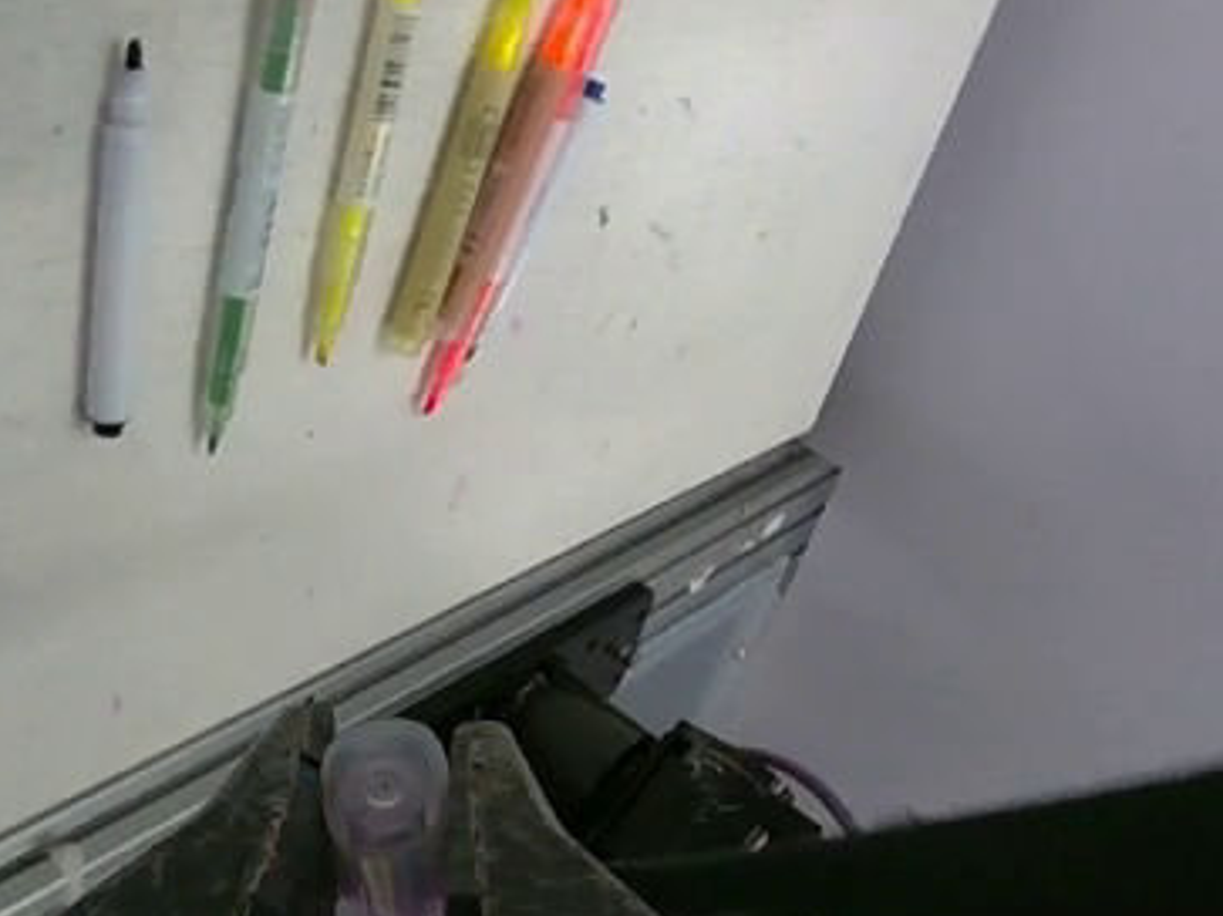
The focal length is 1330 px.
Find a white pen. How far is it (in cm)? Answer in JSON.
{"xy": [119, 230], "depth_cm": 27.6}
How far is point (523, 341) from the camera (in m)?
0.434
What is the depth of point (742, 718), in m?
0.866
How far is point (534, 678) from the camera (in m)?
0.574
